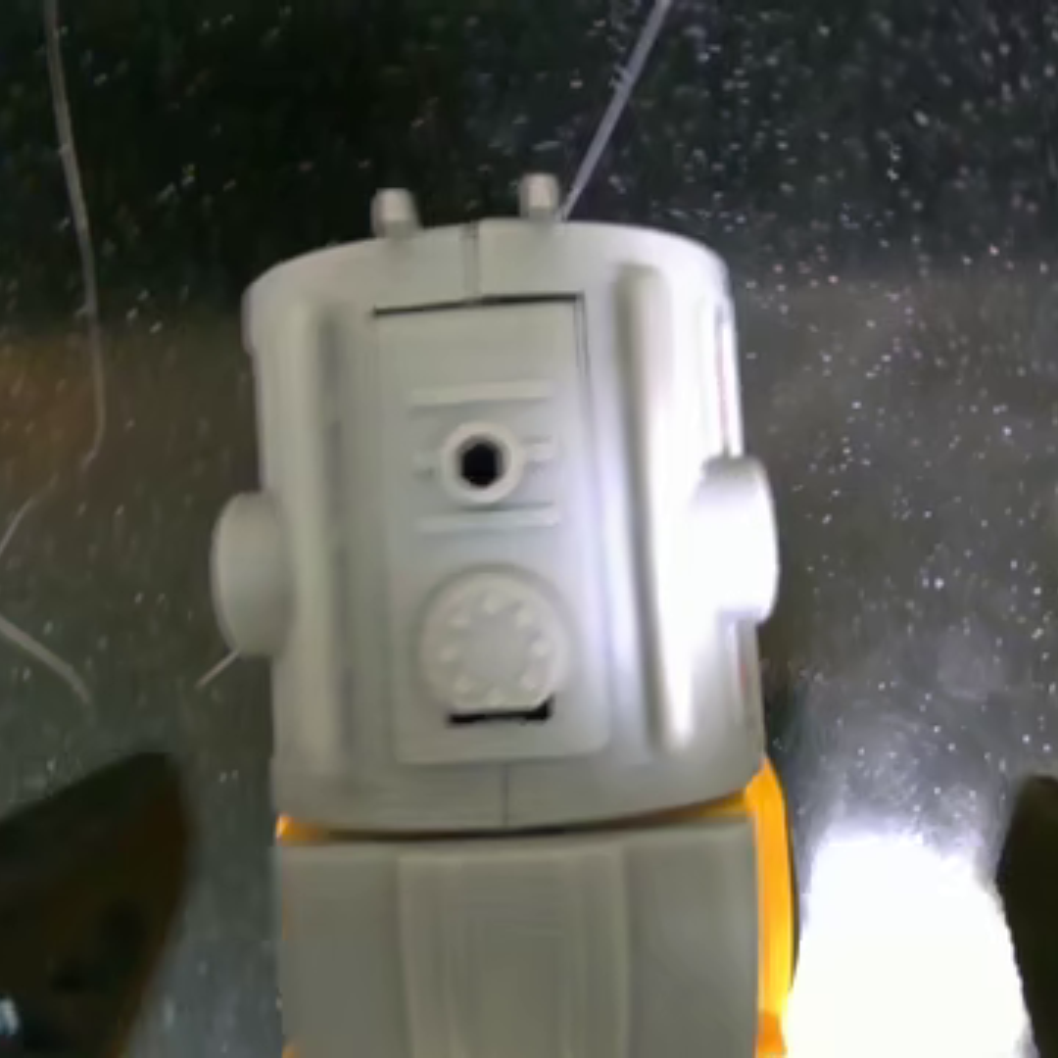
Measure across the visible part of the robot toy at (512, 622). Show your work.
Actual size ≈ 4.6 cm
Edge pixels: (227, 636), (767, 611)
Apparent size = √((767 − 227)² + (636 − 611)²) = 541 px
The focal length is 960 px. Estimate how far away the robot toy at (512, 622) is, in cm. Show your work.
Distance from the camera = focal length × actual size ÷ apparent size = 960 × 4.6 ÷ 541 = 8.2 cm
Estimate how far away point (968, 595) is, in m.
0.147
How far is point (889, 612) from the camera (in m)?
0.147
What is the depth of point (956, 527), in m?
0.148
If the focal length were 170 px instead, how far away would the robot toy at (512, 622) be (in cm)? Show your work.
Distance from the camera = focal length × actual size ÷ apparent size = 170 × 4.6 ÷ 541 = 1.4 cm
